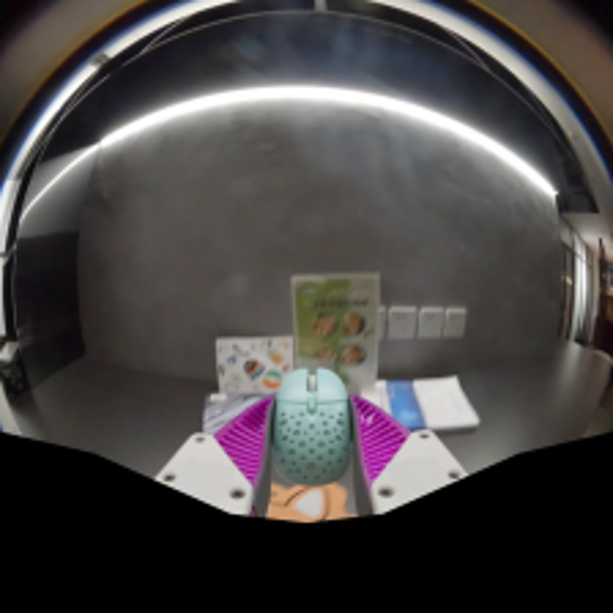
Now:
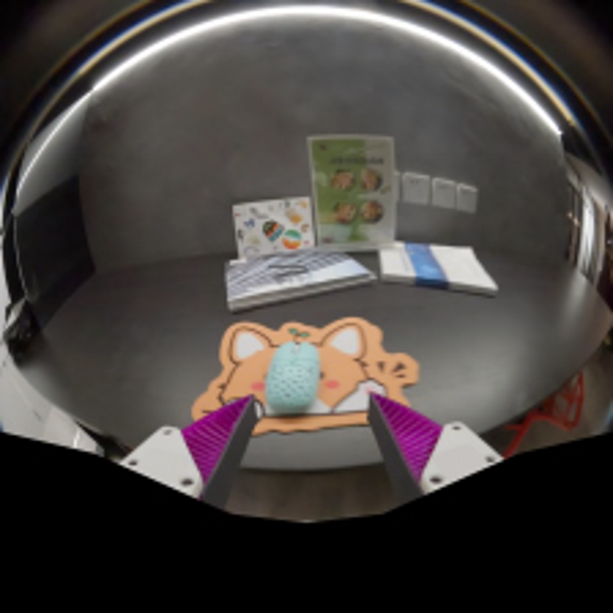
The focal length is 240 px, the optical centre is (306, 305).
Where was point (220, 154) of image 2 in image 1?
[207, 281]
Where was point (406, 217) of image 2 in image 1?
[389, 353]
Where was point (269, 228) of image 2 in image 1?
[250, 367]
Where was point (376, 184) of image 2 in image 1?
[359, 327]
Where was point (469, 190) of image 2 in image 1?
[458, 313]
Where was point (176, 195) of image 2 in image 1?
[164, 313]
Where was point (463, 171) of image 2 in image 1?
[453, 293]
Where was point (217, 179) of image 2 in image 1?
[203, 306]
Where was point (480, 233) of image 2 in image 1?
[468, 355]
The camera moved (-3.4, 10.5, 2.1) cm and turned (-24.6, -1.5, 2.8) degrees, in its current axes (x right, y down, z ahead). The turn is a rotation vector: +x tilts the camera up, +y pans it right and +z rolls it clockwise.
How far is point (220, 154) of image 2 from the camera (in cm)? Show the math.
Same point in image 1: (207, 281)
Lens distortion: too large to triangulate
Depth ≈ 53.7 cm
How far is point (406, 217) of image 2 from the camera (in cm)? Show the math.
Same point in image 1: (389, 353)
Lens distortion: too large to triangulate
Depth ≈ 64.4 cm
